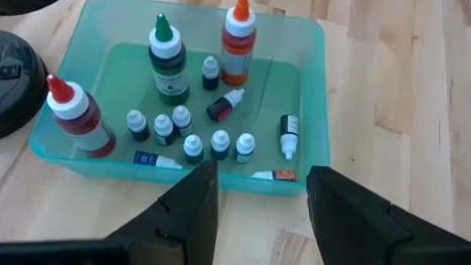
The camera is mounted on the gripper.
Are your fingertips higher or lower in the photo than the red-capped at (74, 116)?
Lower

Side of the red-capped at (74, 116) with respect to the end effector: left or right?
Left

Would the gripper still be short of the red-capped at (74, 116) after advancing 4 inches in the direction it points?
Yes

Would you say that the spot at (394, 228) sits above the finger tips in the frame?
No

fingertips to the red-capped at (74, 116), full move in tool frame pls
Left: 5.5 inches, down: 1.2 inches and forward: 5.7 inches

